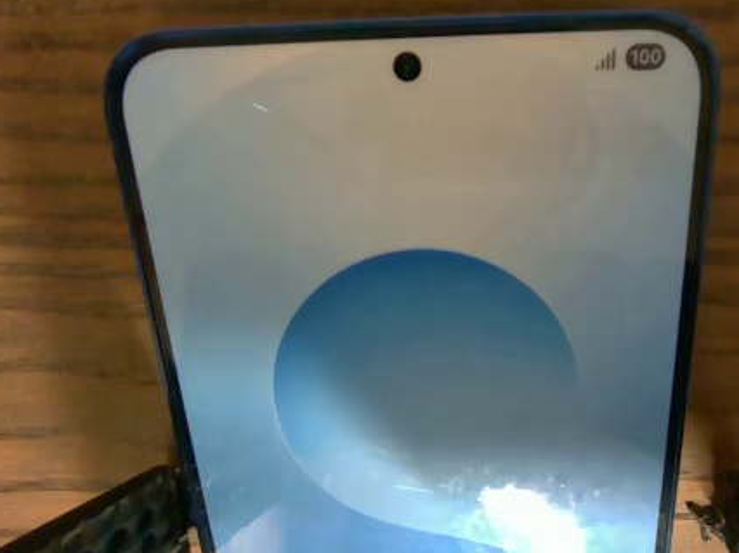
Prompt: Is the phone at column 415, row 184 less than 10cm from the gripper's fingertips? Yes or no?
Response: Yes.

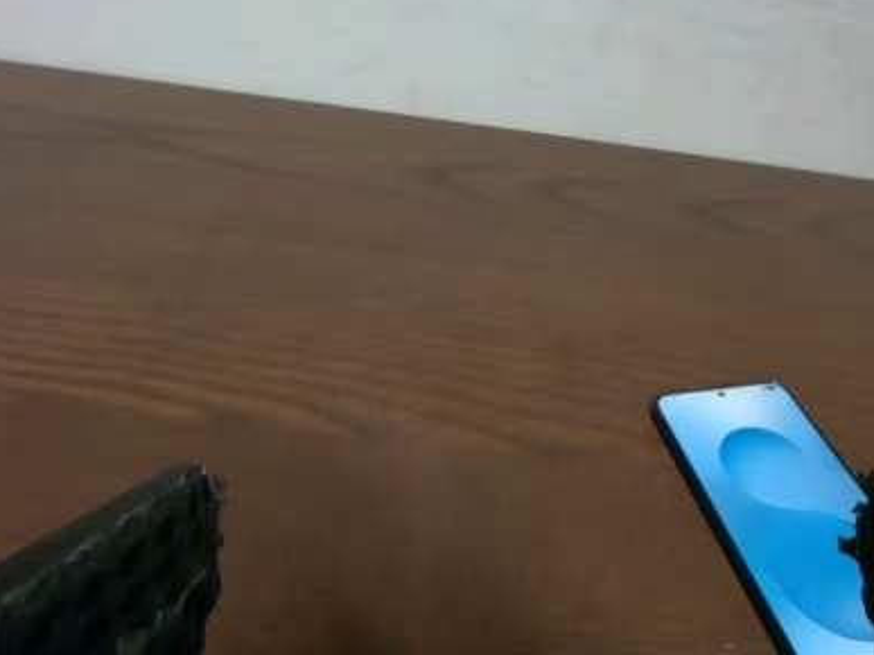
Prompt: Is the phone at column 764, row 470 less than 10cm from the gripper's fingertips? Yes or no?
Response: No.

